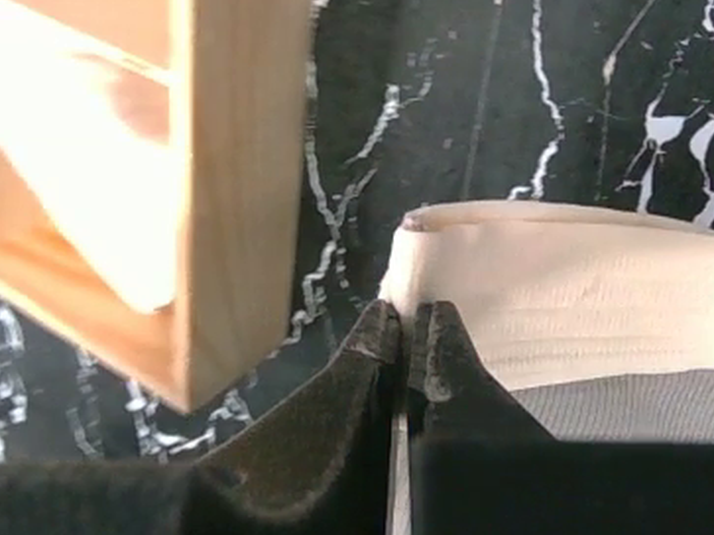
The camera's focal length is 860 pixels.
Q1. Work out how far the spot at (612, 132) is from the camera's viewpoint. (in cm) A rough figure will do. Format: JSON
A1. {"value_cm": 21}

Q2. Depth to the spot at (126, 315), please. (in cm) A rough figure will do. Format: JSON
A2. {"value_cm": 31}

Q3. Estimate, in the real 3D scene, the distance from the spot at (63, 134) to the spot at (126, 315). (in cm) A rough figure will do. Format: JSON
A3. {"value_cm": 7}

Q4. Quick one: depth of the spot at (63, 134)? (in cm) A rough figure will do. Format: JSON
A4. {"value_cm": 26}

Q5. Figure out whether the spot at (561, 414) or the spot at (152, 408) is nearer the camera. Format: JSON
A5. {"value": "spot at (561, 414)"}

Q6. What is the Euclidean distance between the spot at (561, 414) and the spot at (126, 75)? (in cm) A rough figure will do. Format: JSON
A6. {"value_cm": 17}

Q7. How far away does the spot at (168, 305) sit from the point where this was shot? (in cm) A rough figure will do. Format: JSON
A7. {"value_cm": 31}

